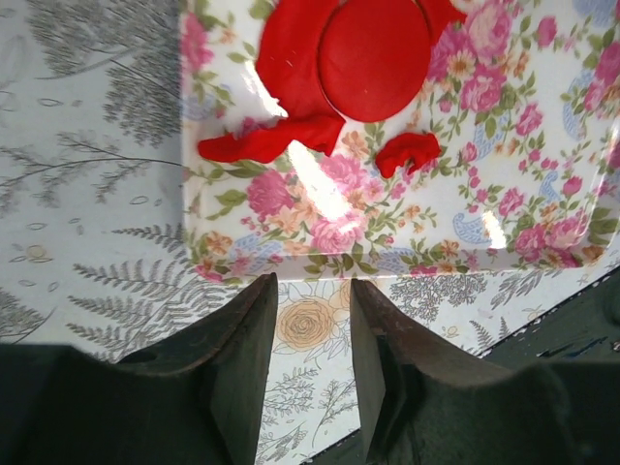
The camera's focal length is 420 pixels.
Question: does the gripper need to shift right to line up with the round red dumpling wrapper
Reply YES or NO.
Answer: YES

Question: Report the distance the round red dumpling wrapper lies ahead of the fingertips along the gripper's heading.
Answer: roughly 13.0cm

